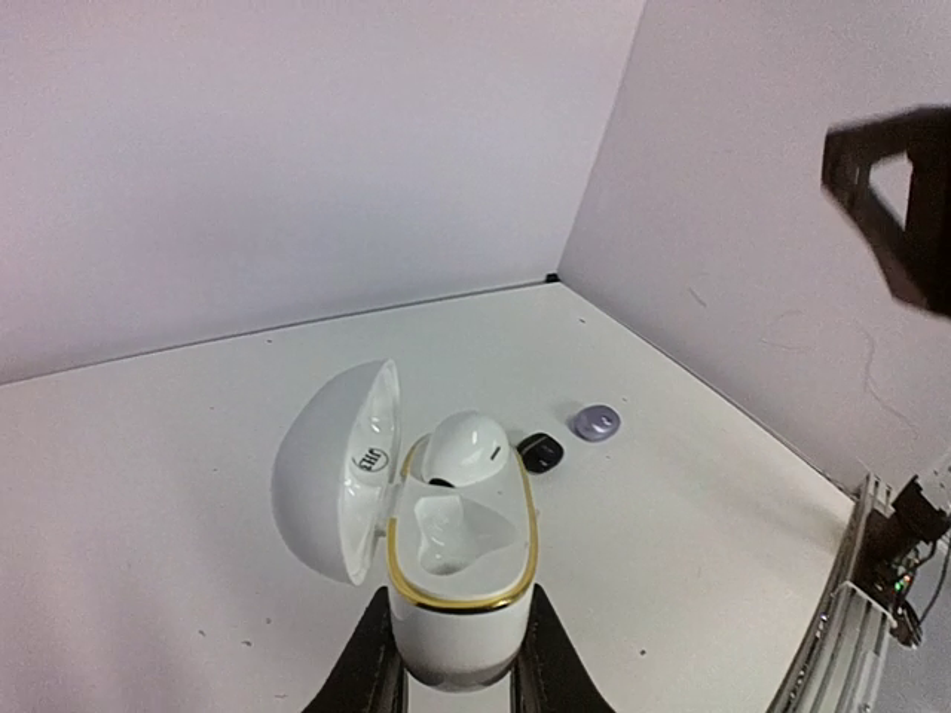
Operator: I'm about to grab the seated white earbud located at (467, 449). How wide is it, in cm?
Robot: around 1.5 centimetres
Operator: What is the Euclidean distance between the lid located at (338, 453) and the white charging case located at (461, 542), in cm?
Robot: around 2.6 centimetres
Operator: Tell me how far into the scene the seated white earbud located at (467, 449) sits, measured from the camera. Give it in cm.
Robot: around 8.7 centimetres
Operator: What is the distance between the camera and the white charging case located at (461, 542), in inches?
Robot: around 2.9 inches
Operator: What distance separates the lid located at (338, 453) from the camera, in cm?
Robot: around 8.2 centimetres
